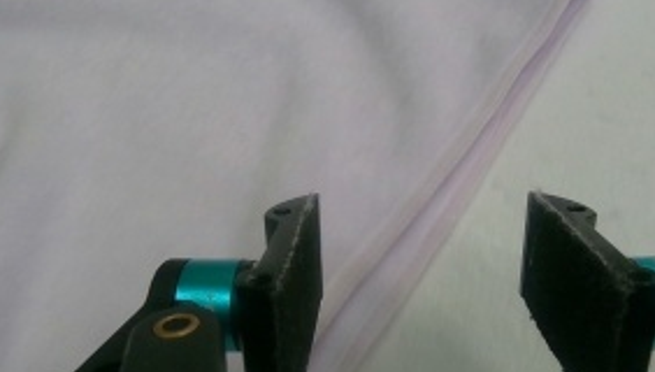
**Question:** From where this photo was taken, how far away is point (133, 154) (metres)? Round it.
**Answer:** 0.19 m

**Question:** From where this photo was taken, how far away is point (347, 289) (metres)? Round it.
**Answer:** 0.14 m

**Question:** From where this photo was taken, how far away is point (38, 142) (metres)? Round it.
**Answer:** 0.20 m

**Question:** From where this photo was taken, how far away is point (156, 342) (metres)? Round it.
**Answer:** 0.06 m

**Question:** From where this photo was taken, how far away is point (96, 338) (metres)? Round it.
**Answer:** 0.15 m

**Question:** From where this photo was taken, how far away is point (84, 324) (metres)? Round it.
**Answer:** 0.15 m

